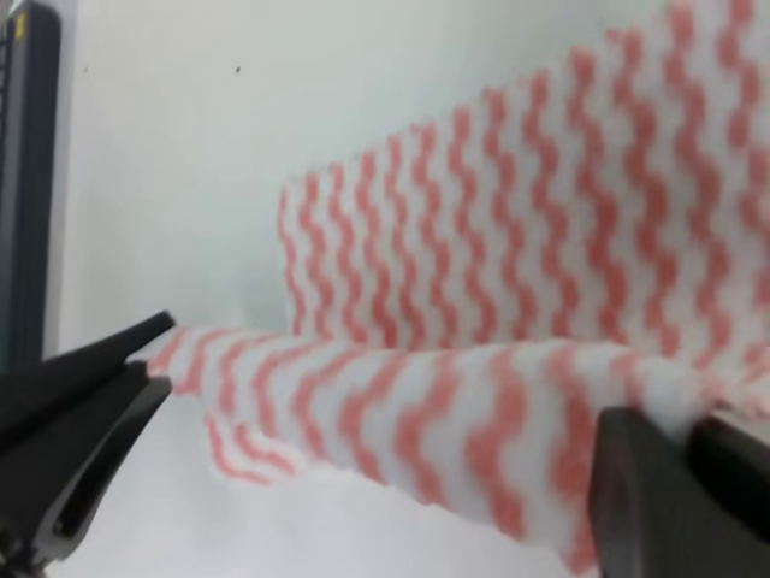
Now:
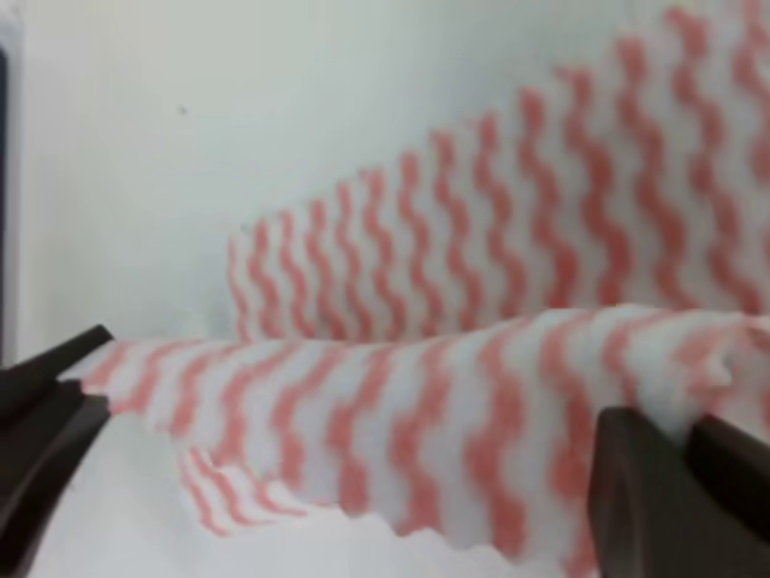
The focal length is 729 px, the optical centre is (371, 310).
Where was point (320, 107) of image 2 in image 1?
[371, 67]
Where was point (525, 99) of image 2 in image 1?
[571, 58]
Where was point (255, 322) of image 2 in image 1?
[303, 269]
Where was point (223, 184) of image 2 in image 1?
[273, 141]
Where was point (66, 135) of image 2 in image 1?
[116, 95]
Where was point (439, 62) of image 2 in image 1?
[489, 24]
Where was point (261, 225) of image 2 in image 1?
[311, 179]
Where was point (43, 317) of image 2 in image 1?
[90, 269]
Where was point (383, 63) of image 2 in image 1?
[434, 25]
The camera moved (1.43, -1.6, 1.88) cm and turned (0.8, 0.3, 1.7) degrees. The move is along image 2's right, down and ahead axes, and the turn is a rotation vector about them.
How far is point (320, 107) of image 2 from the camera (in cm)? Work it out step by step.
In image 1: (371, 67)
Lens distortion: small
Without the rotation = (371, 67) rotated by (-0.8, -0.3, -1.7) degrees = (360, 78)
Parallax in x = 360 - 320 = 40 px
Pixels from centre = 360 - 371 = -11 px
Depth = (focal length * move right - pixels from centre * move ahead) / parallax = (729 * 1.43 - (-11) * 1.88) / 40 = (1042.47 - (-20.68)) / 40 = 1063.15 / 40 = 26.6 cm
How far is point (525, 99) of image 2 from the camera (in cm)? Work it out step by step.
In image 1: (571, 58)
Lens distortion: small
Without the rotation = (571, 58) rotated by (-0.8, -0.3, -1.7) degrees = (559, 64)
Parallax in y = 64 - 99 = -35 px
Pixels from centre = 64 - 310 = -246 px
Depth = (focal length * move down - pixels from centre * move ahead) / parallax = (729 * (-1.6) - (-246) * 1.88) / (-35) = (-1166.4 - (-462.48)) / (-35) = -703.92 / (-35) = 20.1 cm
